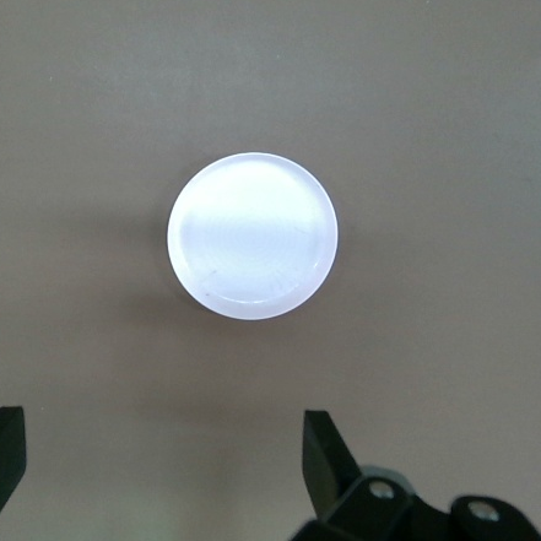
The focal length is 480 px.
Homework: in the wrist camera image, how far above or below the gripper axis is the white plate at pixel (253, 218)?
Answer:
up 5 cm
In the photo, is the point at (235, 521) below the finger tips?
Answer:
yes
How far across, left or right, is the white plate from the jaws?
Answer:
right 7 cm
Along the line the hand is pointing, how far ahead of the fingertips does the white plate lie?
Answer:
37 cm
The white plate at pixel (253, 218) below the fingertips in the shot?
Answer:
no
